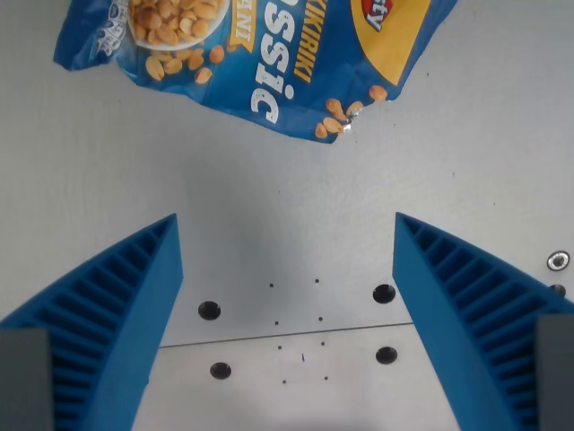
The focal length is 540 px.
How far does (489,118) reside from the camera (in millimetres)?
373

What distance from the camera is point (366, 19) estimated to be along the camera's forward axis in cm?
31.7

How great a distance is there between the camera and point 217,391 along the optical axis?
47.2cm

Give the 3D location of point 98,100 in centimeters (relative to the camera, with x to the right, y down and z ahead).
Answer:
(-12.8, -8.1, 36.4)

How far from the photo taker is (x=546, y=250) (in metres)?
0.417

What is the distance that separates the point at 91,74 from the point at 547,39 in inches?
11.66

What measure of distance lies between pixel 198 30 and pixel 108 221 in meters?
0.154

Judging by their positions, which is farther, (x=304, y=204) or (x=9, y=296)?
(x=9, y=296)

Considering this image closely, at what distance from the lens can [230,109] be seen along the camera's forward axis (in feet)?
1.158

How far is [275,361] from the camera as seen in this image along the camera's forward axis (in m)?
0.459

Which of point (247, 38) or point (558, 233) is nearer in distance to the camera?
point (247, 38)

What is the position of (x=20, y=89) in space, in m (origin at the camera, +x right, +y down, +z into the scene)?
(-0.178, -0.087, 0.360)

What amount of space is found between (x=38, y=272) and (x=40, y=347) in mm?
361

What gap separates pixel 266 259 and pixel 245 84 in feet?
0.449

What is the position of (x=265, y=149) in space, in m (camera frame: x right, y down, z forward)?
(-0.018, -0.051, 0.381)

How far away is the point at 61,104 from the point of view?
0.365m

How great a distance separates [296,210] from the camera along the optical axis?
40.1 centimetres

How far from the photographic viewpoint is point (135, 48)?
33.7 cm

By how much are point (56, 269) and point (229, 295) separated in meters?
0.133

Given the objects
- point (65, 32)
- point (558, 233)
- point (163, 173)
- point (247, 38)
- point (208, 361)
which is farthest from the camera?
point (208, 361)

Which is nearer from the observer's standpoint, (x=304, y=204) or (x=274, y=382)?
(x=304, y=204)

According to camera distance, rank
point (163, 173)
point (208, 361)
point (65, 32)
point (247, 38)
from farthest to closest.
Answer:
point (208, 361)
point (163, 173)
point (247, 38)
point (65, 32)

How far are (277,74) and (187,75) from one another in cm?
5.9
